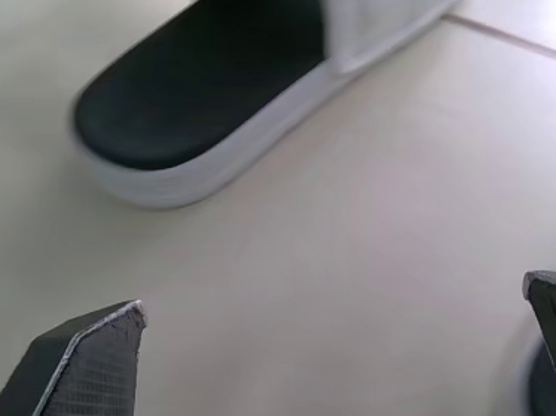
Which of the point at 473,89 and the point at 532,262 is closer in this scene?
the point at 532,262

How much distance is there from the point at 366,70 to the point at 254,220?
98 millimetres

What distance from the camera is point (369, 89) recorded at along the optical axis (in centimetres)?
26.8

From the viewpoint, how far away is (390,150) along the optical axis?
0.244 metres

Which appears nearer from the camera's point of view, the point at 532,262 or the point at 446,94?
the point at 532,262

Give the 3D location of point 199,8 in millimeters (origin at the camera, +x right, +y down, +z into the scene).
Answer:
(-36, -92, 279)

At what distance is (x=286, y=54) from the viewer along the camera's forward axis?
0.251 metres

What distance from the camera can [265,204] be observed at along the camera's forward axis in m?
0.233

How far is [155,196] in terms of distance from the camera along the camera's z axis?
235mm

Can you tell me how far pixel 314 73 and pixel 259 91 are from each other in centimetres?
2.8

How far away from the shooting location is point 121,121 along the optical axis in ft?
0.773

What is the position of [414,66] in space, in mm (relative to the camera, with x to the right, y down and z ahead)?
(64, -66, 276)

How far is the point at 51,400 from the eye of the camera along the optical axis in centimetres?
6.5

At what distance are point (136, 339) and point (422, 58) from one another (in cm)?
22.3

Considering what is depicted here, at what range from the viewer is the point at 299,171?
0.242 m

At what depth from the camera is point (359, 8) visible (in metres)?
0.251

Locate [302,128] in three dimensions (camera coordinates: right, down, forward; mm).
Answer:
(11, -34, 257)

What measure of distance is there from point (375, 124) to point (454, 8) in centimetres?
9.7

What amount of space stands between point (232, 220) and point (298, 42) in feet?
0.276

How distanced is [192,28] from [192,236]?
101 mm
